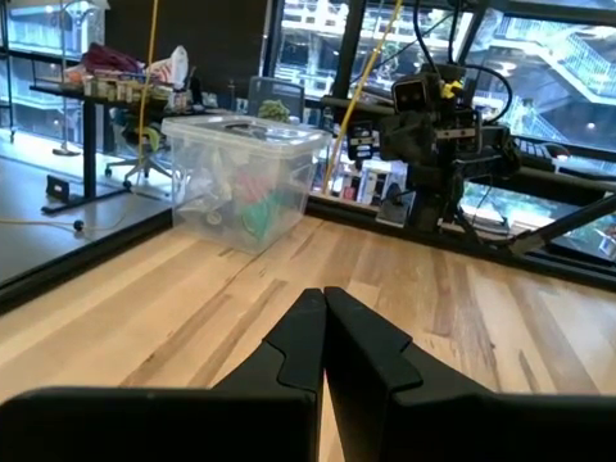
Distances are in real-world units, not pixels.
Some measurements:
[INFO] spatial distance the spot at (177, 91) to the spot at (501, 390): 2470 mm.
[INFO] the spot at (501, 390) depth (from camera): 400 mm.
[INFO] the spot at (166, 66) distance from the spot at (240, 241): 3132 mm.
